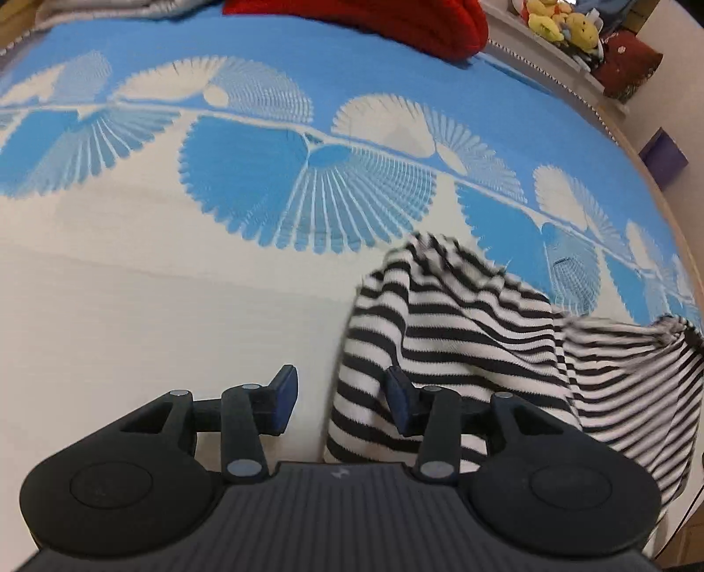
### depth check: the point at [210, 308] vs the point at [162, 177], which is farther
The point at [162, 177]

### The point at [498, 115] is how far from the camera?
500 millimetres

### Tell me the distance between the camera and the point at [225, 295].
219 millimetres

### Does the camera see the point at [367, 232] from a shorter distance than the point at [342, 399]?
No

### Checking: how far is the point at [97, 244] from my camera right now?
204 millimetres

